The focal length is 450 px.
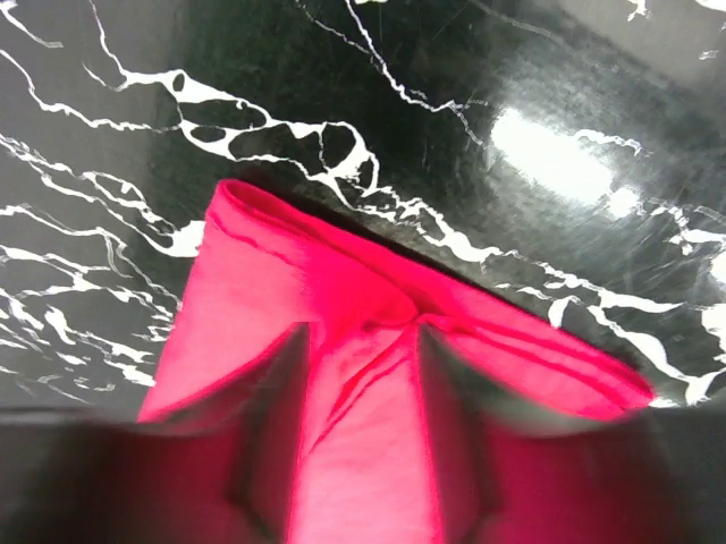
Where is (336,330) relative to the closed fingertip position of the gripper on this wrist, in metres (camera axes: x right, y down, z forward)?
(-0.012, 0.004, 0.045)

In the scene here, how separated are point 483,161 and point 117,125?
0.464 feet

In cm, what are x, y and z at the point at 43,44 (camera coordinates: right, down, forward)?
(-11.9, -8.5, 16.2)

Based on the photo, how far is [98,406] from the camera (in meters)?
0.260

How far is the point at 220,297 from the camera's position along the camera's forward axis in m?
0.198

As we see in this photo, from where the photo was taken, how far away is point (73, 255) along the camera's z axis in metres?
0.207

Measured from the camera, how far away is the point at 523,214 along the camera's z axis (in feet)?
0.545

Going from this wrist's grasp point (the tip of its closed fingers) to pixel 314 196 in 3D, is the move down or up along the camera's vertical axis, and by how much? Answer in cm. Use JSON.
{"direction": "up", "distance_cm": 5.1}

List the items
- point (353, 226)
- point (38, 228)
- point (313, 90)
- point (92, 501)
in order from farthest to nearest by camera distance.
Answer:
1. point (38, 228)
2. point (353, 226)
3. point (313, 90)
4. point (92, 501)

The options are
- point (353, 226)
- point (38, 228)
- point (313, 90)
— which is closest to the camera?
point (313, 90)

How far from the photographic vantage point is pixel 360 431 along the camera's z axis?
9.14 inches

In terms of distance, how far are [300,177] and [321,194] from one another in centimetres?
1.0

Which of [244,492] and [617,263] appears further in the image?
[617,263]

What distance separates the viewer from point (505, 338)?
19.1 centimetres

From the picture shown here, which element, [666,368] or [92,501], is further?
[666,368]

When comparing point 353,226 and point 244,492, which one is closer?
point 244,492

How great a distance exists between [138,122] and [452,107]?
0.119m

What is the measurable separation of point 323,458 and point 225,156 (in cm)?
16.8

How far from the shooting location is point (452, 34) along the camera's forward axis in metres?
0.141

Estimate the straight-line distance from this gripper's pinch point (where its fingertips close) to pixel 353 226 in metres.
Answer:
0.050

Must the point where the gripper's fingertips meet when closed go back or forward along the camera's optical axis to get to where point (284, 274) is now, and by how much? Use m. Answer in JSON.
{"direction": "forward", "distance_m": 0.035}

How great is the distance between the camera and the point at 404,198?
0.170m

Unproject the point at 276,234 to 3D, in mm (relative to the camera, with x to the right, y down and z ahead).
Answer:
(-36, -17, 174)

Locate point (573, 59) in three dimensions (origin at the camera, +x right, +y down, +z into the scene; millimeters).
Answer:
(65, -69, 139)

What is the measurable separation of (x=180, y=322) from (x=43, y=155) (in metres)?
0.091

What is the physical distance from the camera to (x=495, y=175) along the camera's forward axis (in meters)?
0.161

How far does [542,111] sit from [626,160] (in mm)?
34
